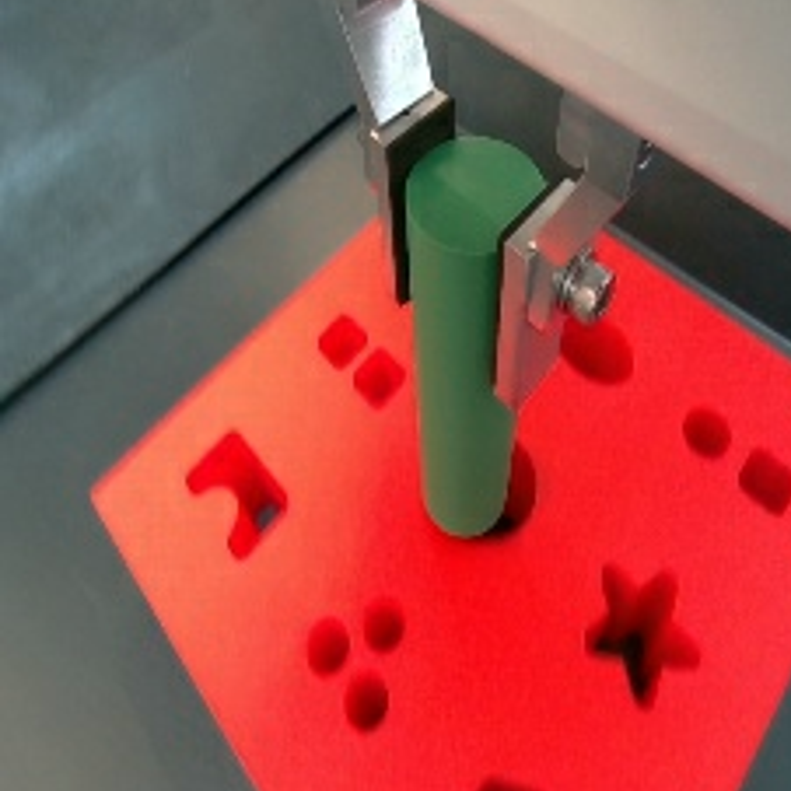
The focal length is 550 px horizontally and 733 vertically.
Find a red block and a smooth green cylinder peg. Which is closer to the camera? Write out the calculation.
Red block: at (610, 666), depth ≈ 17.9 cm
Smooth green cylinder peg: at (463, 197), depth ≈ 12.1 cm
Compare the depths: 12.1 < 17.9
Closer to the camera: smooth green cylinder peg
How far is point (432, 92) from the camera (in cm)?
12.8
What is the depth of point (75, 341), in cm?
32.0
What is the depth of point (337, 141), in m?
0.387
